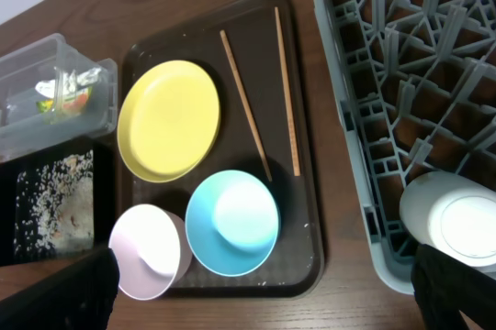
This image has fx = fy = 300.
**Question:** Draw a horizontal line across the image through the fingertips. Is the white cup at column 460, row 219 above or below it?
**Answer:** In the image, the white cup at column 460, row 219 is above the fingertips.

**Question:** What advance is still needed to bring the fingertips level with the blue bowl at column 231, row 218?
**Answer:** 24.7 cm more.

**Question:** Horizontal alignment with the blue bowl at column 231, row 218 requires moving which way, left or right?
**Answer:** Left, judging by the image.

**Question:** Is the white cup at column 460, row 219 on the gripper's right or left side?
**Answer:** Easy: right.

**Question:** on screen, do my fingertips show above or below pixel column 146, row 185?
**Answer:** In the picture, the fingertips are below pixel column 146, row 185.

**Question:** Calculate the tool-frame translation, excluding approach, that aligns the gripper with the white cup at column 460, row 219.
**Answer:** The gripper should go 14.1 cm right and 5.1 cm down.

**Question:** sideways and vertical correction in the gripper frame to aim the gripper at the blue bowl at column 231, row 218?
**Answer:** Go 3.6 cm left and 15.2 cm down.

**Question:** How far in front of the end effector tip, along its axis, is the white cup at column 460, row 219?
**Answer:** About 10.2 cm, forward only.

